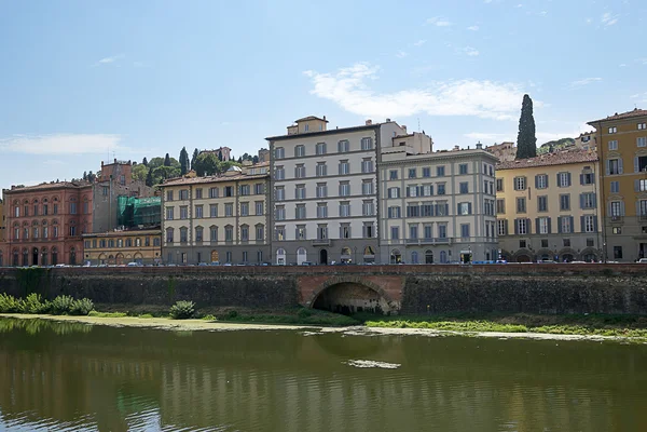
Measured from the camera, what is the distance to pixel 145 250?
75.6 metres

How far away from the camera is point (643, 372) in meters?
31.2

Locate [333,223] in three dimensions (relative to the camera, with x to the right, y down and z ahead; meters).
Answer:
(1.03, 0.70, 64.44)

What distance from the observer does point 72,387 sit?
31.7 meters

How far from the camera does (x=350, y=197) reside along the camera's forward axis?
63.7 meters

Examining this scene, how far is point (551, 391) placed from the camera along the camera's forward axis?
28547 millimetres

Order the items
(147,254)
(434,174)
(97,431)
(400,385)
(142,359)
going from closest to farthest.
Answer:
(97,431), (400,385), (142,359), (434,174), (147,254)

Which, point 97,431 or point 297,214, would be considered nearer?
point 97,431

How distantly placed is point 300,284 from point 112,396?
2665 cm

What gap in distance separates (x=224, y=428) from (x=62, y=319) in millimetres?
40605

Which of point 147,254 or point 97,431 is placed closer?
point 97,431

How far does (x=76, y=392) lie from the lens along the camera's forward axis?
3050 centimetres

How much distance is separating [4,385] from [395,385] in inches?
768

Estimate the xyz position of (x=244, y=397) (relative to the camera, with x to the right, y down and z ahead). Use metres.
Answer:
(-3.55, 8.14, 28.72)

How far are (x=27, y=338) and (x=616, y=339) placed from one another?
4088 centimetres

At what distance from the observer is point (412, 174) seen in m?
60.7

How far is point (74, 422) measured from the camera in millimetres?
25109

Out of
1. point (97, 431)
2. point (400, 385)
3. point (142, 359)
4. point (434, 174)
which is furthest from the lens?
point (434, 174)

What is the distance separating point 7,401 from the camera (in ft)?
94.3

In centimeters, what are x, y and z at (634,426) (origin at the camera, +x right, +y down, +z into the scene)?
(1134, 765, 2336)

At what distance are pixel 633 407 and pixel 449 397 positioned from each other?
7324 millimetres

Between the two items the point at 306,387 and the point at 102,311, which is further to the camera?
the point at 102,311

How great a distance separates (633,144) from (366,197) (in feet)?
79.6
